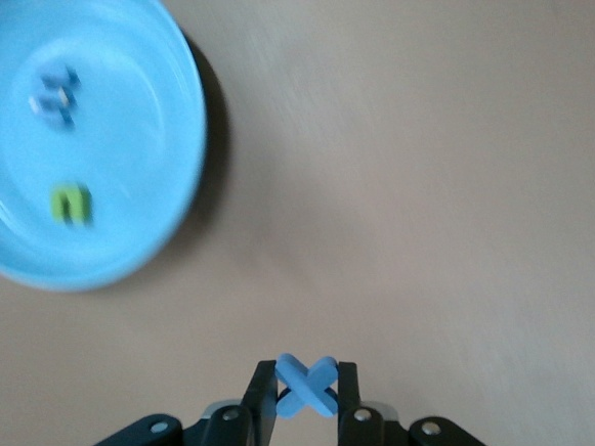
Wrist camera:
(1) Which side edge of the image, right or left, would the green letter at column 71, row 204 reach if pushed sideways along the longest route out?
Solution: right
(2) Suppose the blue x-shaped letter at column 306, row 386 stays put and the green letter at column 71, row 204 is blown toward it. Would the green letter at column 71, row 204 drift to the right in the photo?
Solution: yes
